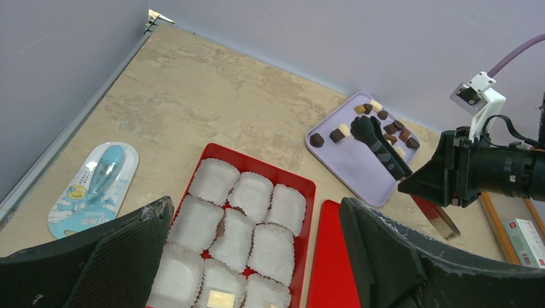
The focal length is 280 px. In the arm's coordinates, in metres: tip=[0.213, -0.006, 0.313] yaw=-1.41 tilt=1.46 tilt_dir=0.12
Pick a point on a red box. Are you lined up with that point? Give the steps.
Red box: at (245, 163)
Spot straight below the gripper: (200, 292)
Gap right in the image ~ 0.043 m
Gap up in the image ~ 0.206 m
Image right, in the arm's axes = (cos(yaw), sin(yaw)) = (cos(-1.41), sin(-1.41)) = (0.160, -0.987)
Image up, in the arm's axes = (-sin(yaw), cos(yaw)) = (0.987, 0.160)
Move = gap right * image right + gap up * image up = 0.043 * (0.160, -0.987) + 0.206 * (0.987, 0.160) = (0.210, -0.009) m
New position = tip + move = (0.213, -0.006) + (0.210, -0.009) = (0.423, -0.015) m
Distance to move = sqrt(0.210**2 + (-0.009)**2) = 0.210 m
Lined up (within 0.02 m)? 0.210 >= 0.02, so no
